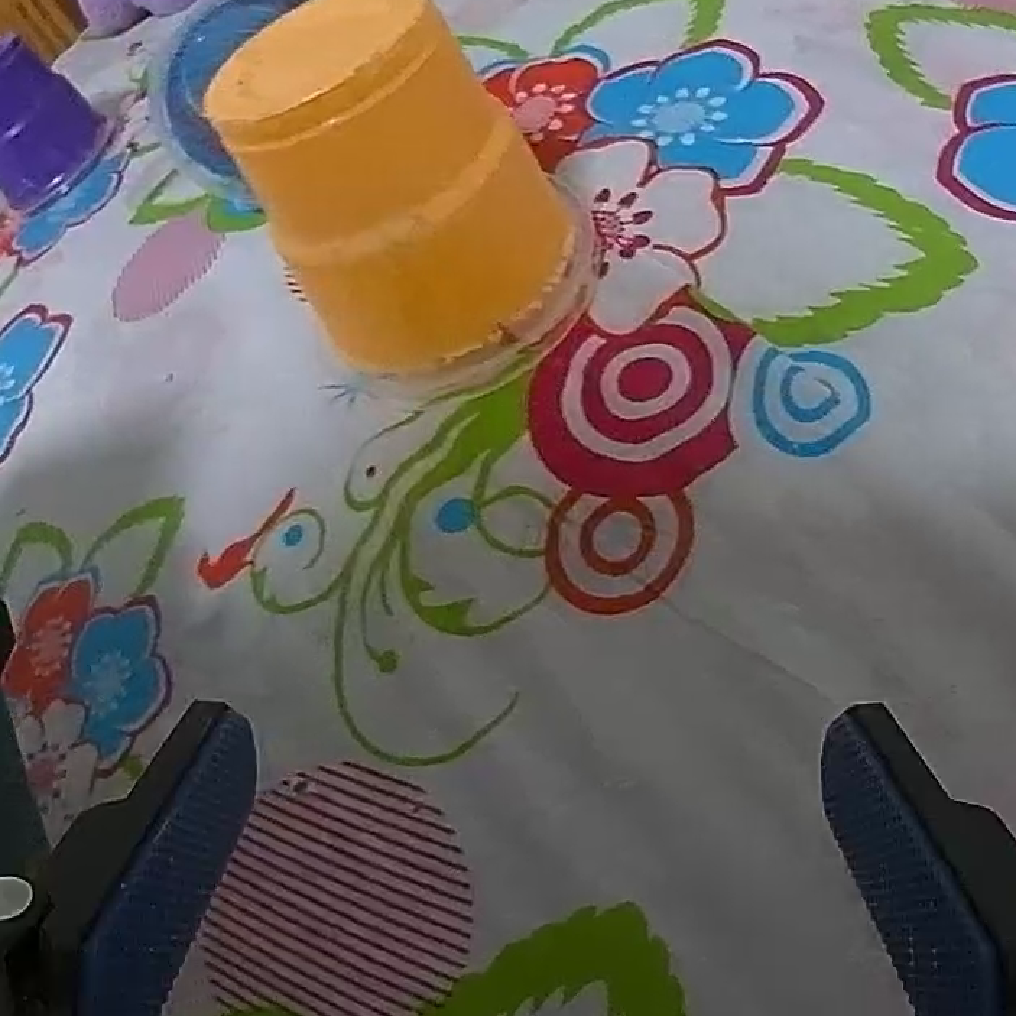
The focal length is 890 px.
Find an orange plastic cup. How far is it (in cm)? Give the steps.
Location: (427, 239)
Endpoints: (281, 255), (509, 118)
Apparent span = √((509 - 281)² + (255 - 118)²) = 266 px
True span ≈ 5.8 cm
Distance from the camera = focal length · true span / apparent span = 890 · 5.8 / 266 = 19.4 cm
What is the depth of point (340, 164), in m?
0.163
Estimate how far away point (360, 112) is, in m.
0.155
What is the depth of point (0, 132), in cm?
34.6
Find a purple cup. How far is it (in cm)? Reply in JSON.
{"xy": [18, 116], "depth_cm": 34.6}
